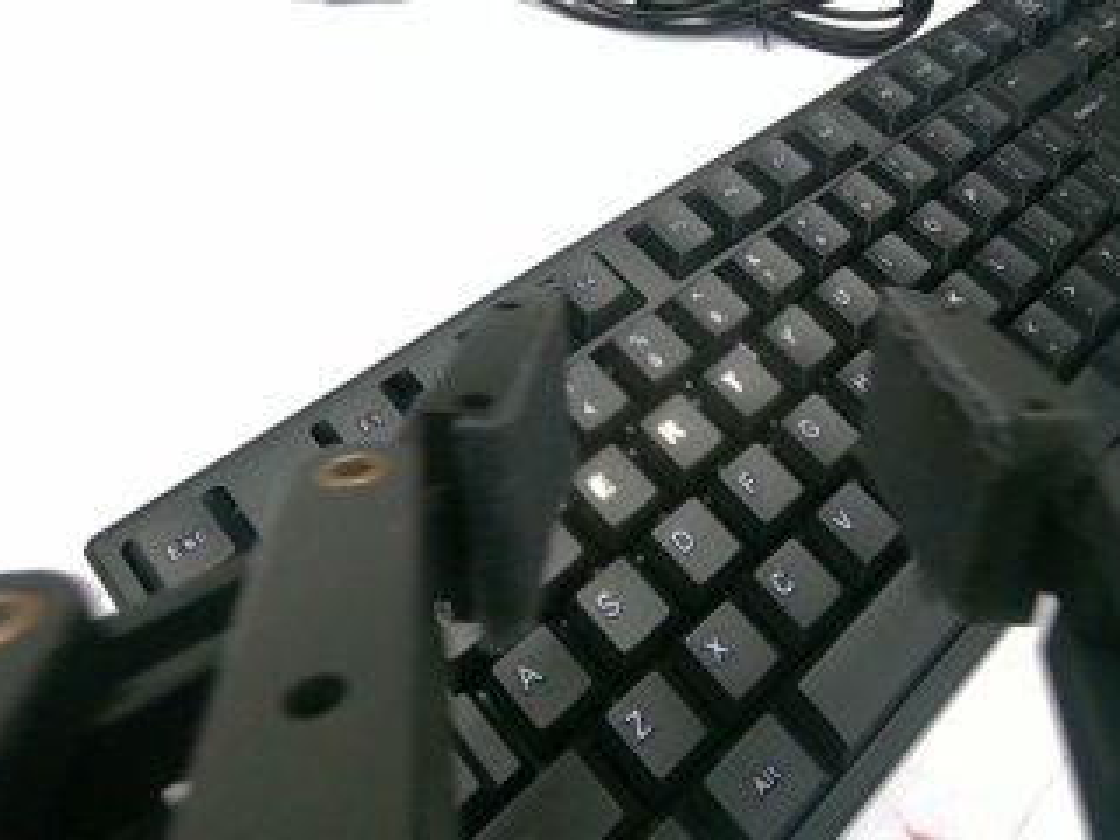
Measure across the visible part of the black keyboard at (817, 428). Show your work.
Real size ~ 13.3 cm
Opposite edges: (671, 188), (964, 669)
Size in the image = sqrt((964 - 671)**2 + (669 - 188)**2) = 563 px
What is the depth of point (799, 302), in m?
0.188
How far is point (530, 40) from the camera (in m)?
0.245
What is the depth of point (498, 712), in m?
0.133
